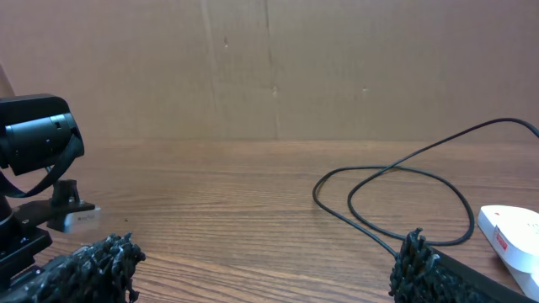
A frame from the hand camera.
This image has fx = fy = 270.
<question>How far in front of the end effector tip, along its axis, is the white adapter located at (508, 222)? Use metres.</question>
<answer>Estimated 0.165 metres.</answer>
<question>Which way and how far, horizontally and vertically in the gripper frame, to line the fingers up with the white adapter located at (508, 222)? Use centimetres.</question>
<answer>You'd move 26.1 centimetres right and 12.2 centimetres down.</answer>
